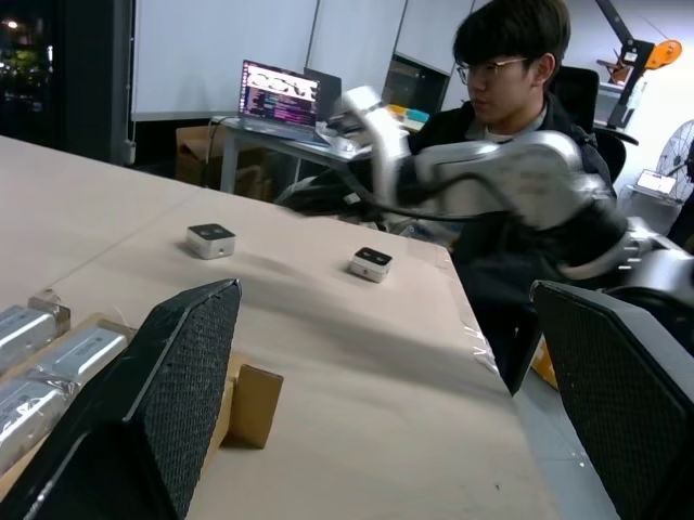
- which farther the person seen at (511,96) or pixel (413,426): the person seen at (511,96)
- distance camera to pixel (162,271): 40.5 cm
- distance camera to pixel (423,401): 32.3 cm
- deeper object, pixel (483,437) vs pixel (578,295): pixel (483,437)
- estimated depth of pixel (402,453): 27.1 cm
- distance camera to pixel (361,325): 40.1 cm
